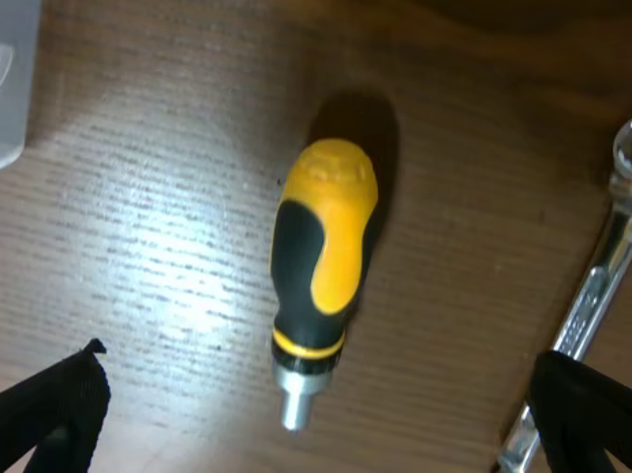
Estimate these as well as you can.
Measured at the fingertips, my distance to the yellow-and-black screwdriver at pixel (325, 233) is 41 millimetres.
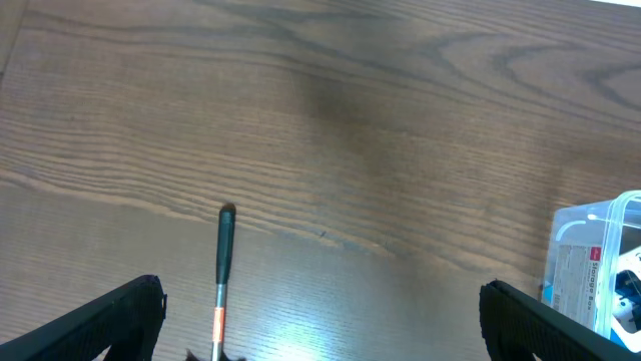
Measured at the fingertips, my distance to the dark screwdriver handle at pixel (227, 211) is 293 millimetres.
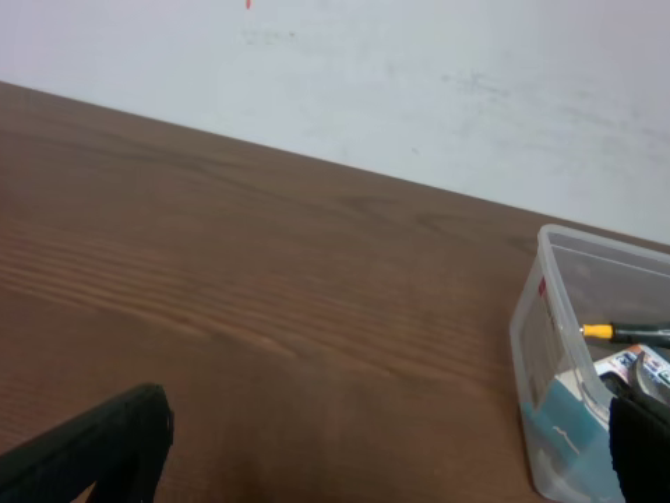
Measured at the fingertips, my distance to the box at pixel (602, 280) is 332 millimetres.
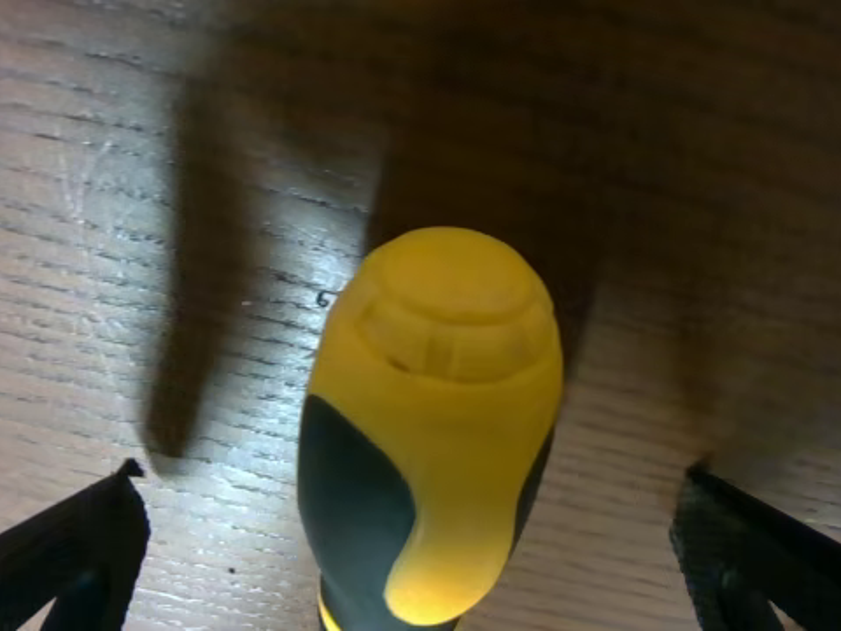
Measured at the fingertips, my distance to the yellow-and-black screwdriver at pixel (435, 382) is 52 millimetres.
